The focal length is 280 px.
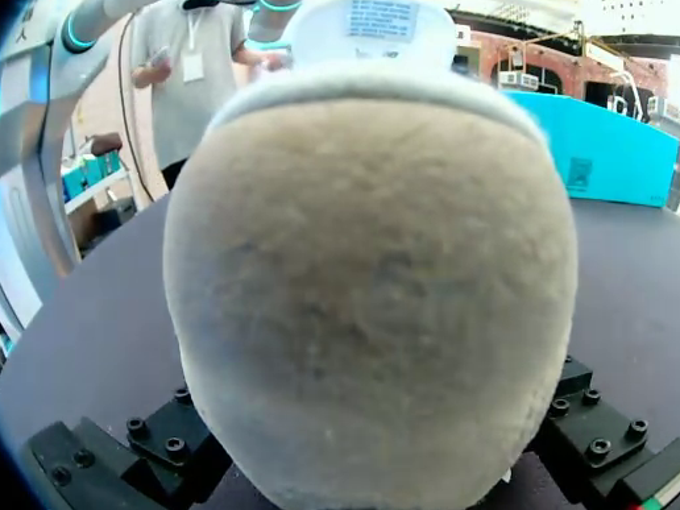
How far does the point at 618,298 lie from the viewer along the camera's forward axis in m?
0.125

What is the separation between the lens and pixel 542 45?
318.4cm

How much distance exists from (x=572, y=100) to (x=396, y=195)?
36.6 centimetres

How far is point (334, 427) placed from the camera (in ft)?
0.135

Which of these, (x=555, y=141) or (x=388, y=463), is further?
(x=555, y=141)

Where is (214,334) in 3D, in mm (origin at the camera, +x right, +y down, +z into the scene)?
(-23, 14, 45)

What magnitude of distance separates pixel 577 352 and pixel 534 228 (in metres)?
0.135

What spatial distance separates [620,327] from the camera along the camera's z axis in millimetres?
106

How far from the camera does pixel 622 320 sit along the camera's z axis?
4.29 inches

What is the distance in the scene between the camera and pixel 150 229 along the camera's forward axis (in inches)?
12.38

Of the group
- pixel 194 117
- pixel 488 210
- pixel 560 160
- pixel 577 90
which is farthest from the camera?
pixel 577 90

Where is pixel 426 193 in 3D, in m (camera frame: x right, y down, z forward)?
(0.012, -0.009, 0.038)

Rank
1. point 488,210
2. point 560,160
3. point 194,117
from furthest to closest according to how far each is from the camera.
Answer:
point 194,117 → point 560,160 → point 488,210

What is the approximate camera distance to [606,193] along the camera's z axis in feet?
0.843

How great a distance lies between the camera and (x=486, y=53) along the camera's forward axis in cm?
390.1

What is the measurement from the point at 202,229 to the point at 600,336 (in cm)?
19.8

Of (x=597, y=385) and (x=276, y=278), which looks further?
(x=597, y=385)

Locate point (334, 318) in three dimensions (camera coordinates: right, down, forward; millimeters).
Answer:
(-1, 9, 41)

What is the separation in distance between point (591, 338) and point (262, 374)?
0.177 m

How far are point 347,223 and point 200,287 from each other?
0.028m

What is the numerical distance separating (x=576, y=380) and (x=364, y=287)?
0.230 feet

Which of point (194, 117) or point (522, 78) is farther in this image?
point (522, 78)

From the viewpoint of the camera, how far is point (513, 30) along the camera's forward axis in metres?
3.299
